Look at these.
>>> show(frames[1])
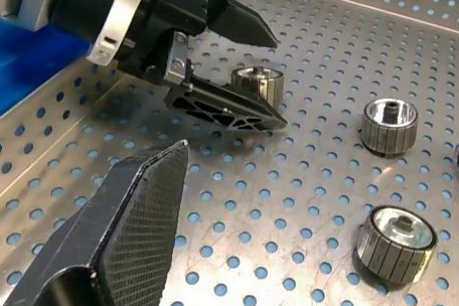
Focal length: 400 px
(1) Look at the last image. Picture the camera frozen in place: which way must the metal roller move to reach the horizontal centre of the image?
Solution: left
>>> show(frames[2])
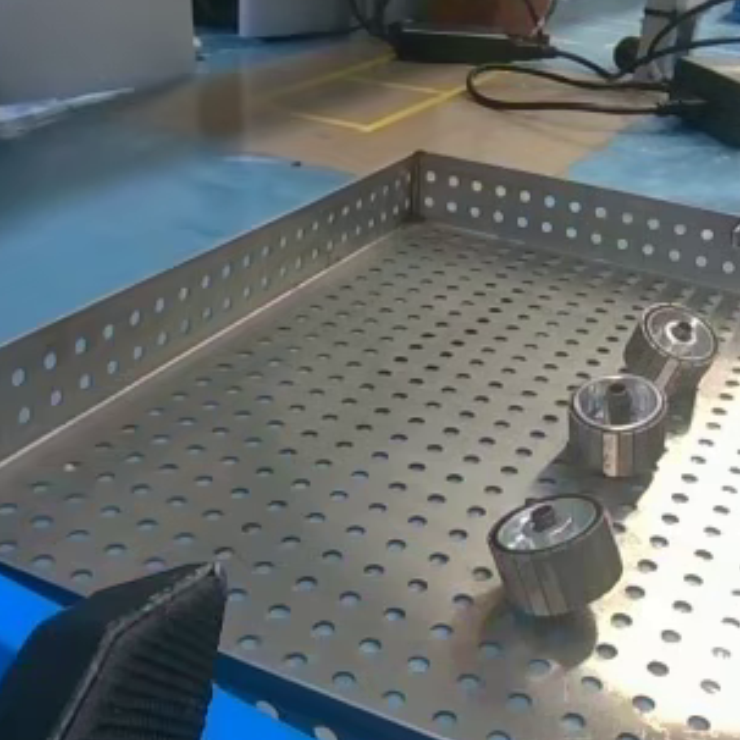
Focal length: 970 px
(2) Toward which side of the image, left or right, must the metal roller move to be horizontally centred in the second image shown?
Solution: left
